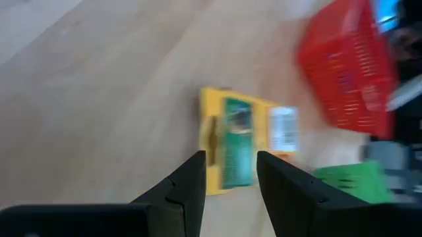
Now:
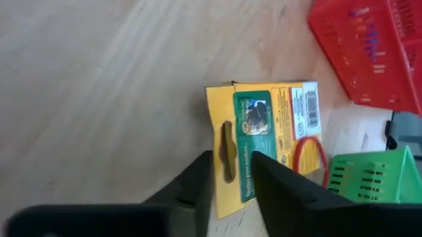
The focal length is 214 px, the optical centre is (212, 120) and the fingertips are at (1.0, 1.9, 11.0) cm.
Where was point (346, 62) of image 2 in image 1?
[326, 93]
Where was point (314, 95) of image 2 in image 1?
[291, 118]
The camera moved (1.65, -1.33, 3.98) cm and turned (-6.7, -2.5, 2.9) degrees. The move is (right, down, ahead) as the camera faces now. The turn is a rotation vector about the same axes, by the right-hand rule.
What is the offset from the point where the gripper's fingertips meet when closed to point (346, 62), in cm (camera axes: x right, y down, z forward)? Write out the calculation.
Same point in image 1: (326, 93)
Lens distortion: small
Corrected for the turn = (326, 93) rotated by (6.7, 2.5, -2.9) degrees = (339, 60)
Disparity in x = 339 - 346 = -7 px, too small to triangulate
Depth by eye ≈ 19.3 cm
Right of the camera = (x - centre x) × depth / focal length = (346 - 212) × 19.3 / 214 = 12.1 cm
Down from the camera = (y - centre y) × depth / focal length = (62 - 120) × 19.3 / 214 = -5.2 cm
From the fingertips = (right, down, depth) - fingertips = (12.1, -5.2, 19.3) - (1.0, 1.9, 11.0) = (11.1, -7.1, 8.3) cm
Between the fingers? no
